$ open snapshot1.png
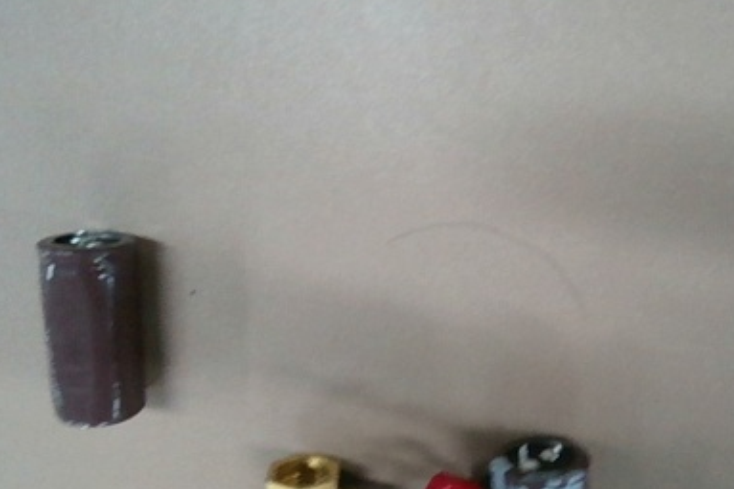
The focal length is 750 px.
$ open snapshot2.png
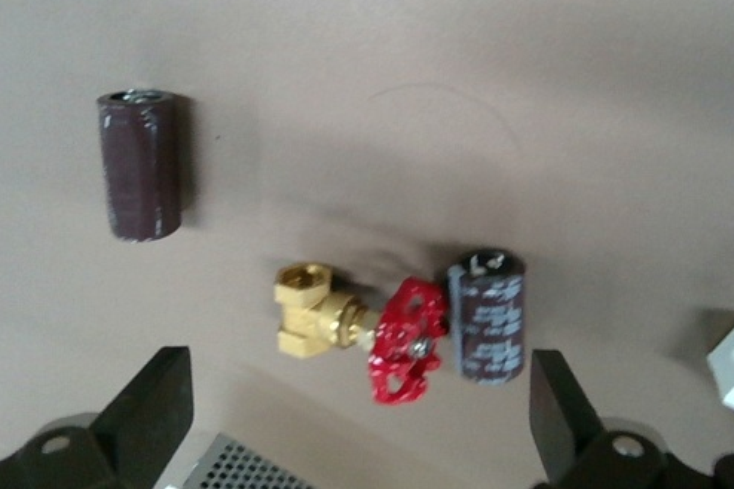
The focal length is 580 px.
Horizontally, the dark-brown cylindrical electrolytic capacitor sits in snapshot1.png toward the left.
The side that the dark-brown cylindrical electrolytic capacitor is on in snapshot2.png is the left.
